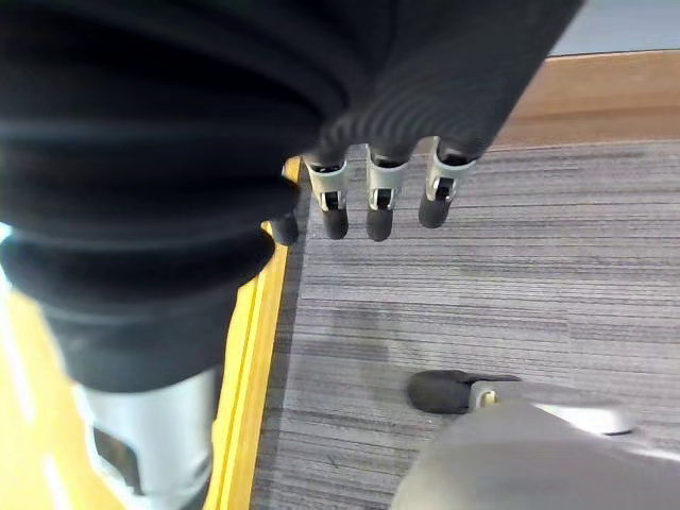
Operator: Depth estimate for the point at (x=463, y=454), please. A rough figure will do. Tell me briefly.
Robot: Roughly 25 cm.
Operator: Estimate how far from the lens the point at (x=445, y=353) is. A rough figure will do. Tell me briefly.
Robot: Around 58 cm.
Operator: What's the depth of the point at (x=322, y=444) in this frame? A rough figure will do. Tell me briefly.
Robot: 59 cm, roughly.
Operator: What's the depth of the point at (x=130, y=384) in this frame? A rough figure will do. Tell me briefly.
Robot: 7 cm, roughly.
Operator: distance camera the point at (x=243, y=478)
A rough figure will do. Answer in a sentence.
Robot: The point at (x=243, y=478) sits about 50 cm away.
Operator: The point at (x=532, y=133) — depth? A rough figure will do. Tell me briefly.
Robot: 61 cm or so.
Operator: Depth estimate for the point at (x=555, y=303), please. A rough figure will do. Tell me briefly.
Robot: 56 cm, roughly.
